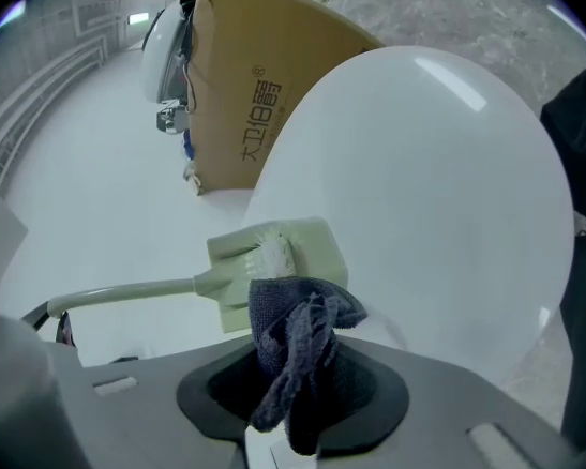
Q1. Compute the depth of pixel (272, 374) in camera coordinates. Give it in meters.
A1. 0.067m.

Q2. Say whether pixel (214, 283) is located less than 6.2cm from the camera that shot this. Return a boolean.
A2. false

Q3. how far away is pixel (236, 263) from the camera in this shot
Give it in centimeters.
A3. Depth: 15.2cm.

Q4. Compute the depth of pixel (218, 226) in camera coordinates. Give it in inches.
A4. Somewhere near 29.0in.

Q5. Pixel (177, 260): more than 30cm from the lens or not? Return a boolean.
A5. true

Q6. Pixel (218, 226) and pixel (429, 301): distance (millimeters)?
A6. I get 800mm.

